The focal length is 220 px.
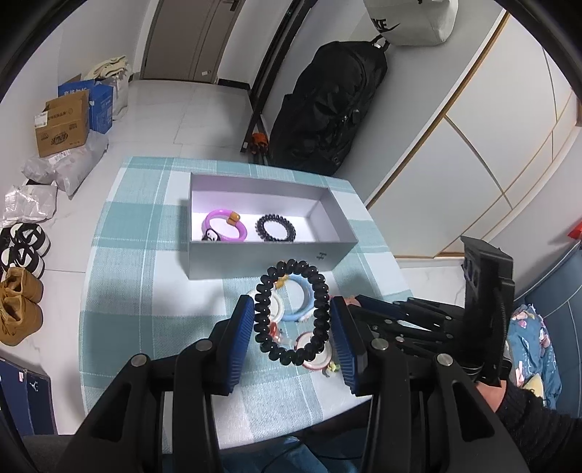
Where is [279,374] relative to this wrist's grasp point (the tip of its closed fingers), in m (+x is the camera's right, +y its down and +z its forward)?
(-0.010, 0.083, 0.055)

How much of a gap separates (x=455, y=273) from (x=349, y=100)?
1.536m

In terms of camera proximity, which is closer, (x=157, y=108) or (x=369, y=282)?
(x=369, y=282)

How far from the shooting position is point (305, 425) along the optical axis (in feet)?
0.521

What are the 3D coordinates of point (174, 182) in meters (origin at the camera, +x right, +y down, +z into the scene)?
(-0.164, -0.092, 0.276)

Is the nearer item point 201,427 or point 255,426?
point 201,427

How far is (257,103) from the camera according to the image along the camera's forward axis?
1.015m

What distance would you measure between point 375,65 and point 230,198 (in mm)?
480

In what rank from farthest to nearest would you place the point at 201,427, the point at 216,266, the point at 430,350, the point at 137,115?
the point at 137,115 > the point at 216,266 > the point at 430,350 > the point at 201,427

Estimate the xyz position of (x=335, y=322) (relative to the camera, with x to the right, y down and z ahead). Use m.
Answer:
(0.021, 0.035, 0.100)

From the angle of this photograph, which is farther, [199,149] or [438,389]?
[199,149]

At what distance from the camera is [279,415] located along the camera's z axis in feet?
0.521

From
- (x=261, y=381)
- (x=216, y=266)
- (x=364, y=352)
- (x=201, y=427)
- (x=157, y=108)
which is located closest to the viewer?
(x=201, y=427)

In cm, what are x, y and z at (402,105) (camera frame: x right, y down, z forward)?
(25.8, -32.9, 39.2)

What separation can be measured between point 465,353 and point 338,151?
52.0 cm

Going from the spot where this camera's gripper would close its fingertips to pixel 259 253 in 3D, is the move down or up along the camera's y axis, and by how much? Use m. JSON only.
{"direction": "up", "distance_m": 0.030}

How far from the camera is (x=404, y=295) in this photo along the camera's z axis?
0.315 metres

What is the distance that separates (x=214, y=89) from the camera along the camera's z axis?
1.665 metres

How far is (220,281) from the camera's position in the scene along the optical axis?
0.222 metres

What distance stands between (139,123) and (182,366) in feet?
4.926

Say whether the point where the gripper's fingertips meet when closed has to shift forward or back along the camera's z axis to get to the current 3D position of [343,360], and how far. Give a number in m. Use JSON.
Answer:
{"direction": "back", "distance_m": 0.049}

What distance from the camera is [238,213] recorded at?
281 millimetres

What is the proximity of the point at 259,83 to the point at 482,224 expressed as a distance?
6.872ft

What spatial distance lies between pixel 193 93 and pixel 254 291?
6.664 feet

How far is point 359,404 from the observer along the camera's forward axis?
18.9cm

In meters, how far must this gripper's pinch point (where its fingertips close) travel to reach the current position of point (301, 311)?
0.100

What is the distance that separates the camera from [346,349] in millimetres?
79
